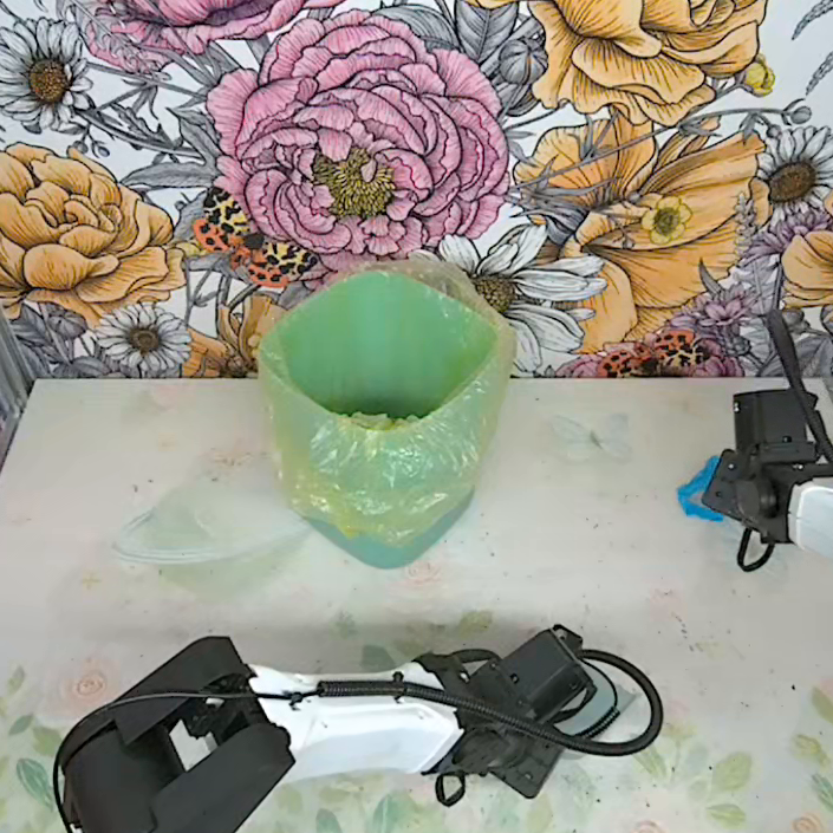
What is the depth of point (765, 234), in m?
1.099
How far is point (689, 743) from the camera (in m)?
0.914
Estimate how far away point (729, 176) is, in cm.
103.6
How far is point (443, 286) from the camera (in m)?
0.959
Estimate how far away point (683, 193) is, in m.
1.053
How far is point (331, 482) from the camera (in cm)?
83.9
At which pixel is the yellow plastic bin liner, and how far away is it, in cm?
(385, 385), 107.3 cm
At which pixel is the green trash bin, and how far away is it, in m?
(386, 386), 1.072 m
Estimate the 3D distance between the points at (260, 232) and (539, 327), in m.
0.385
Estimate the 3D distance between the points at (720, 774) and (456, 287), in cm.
56.6
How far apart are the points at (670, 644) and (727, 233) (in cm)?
50.1
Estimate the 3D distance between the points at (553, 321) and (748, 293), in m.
0.252
